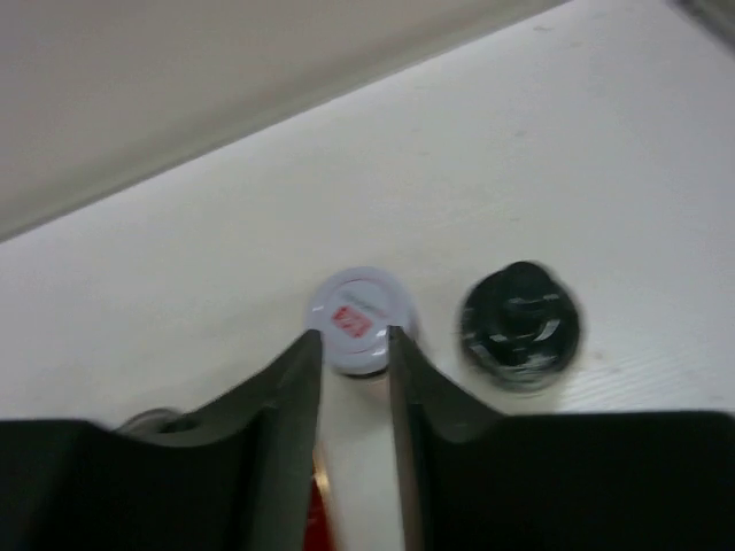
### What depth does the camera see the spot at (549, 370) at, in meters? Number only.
0.202

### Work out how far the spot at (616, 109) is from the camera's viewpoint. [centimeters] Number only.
38.7

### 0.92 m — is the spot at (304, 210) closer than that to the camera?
yes

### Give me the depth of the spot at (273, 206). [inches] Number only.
17.0

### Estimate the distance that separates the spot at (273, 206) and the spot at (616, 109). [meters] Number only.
0.318

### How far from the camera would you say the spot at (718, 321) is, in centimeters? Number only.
29.1

